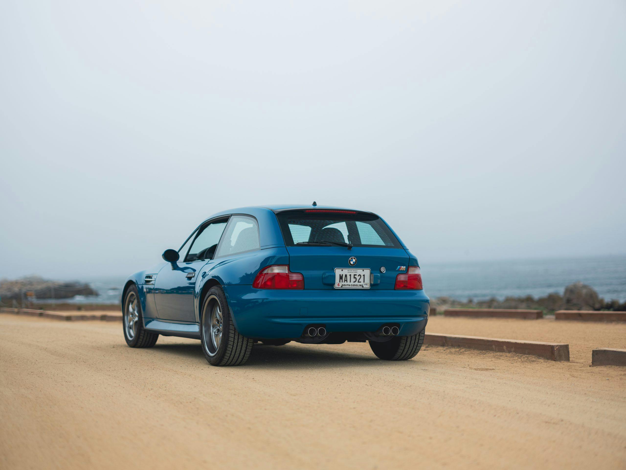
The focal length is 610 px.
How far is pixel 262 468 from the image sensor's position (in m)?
2.91

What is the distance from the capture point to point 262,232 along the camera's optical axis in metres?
6.33

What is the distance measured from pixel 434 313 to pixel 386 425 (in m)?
14.1

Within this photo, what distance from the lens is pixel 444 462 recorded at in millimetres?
2988

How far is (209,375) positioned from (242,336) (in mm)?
614

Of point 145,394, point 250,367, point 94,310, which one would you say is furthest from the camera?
point 94,310

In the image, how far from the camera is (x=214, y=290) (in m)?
6.50

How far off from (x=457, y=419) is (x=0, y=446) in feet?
8.82

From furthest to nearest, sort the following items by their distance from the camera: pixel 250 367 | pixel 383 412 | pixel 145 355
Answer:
pixel 145 355 > pixel 250 367 > pixel 383 412

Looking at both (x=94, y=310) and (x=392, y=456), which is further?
(x=94, y=310)

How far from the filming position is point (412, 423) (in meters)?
3.74

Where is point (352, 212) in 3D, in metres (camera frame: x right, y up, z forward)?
(0.43, 0.24, 6.74)

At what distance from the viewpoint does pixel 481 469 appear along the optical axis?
9.48ft

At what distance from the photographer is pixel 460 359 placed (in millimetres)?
7191

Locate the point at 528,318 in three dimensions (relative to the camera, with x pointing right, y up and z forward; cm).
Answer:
(484, -187, 1379)

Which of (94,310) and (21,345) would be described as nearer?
(21,345)

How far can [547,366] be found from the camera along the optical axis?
21.1ft

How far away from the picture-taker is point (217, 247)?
715 centimetres

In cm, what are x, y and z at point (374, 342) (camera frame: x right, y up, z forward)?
(75, -130, 745)

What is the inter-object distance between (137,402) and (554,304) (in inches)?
1026

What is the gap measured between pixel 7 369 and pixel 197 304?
2046 mm

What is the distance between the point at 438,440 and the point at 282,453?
2.84 ft

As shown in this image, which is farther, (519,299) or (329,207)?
(519,299)
